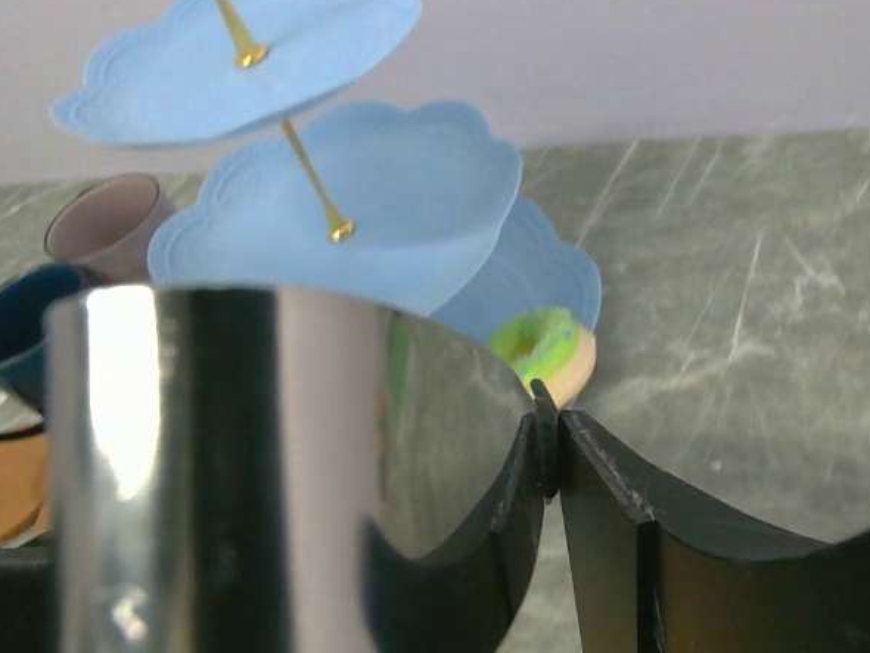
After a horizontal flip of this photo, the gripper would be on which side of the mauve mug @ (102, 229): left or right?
left
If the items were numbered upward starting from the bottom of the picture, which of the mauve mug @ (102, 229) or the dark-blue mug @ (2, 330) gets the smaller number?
the dark-blue mug
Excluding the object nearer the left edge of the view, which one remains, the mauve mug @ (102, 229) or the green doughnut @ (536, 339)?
the green doughnut
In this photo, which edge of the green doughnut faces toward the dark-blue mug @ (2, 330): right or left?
left
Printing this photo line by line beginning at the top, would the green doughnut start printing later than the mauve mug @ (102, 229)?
yes
